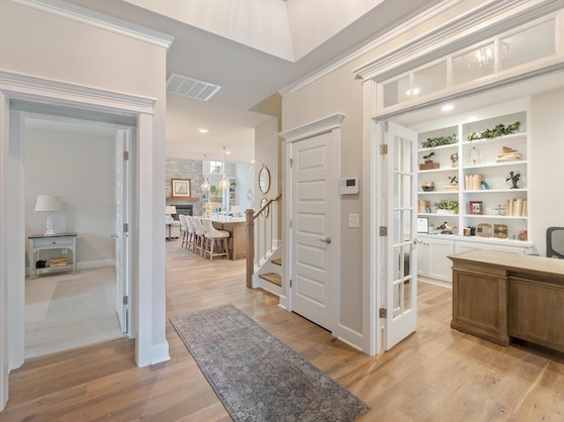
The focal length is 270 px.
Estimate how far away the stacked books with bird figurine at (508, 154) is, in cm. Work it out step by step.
Opposite edges: (496, 156), (521, 155)
Actual span ≈ 35.7 cm
Span in pixels = √((521 − 496)² + (156 − 155)²) = 25 px
Depth = focal length × actual span / span in pixels = 270 × 35.7 / 25 = 385.6 cm
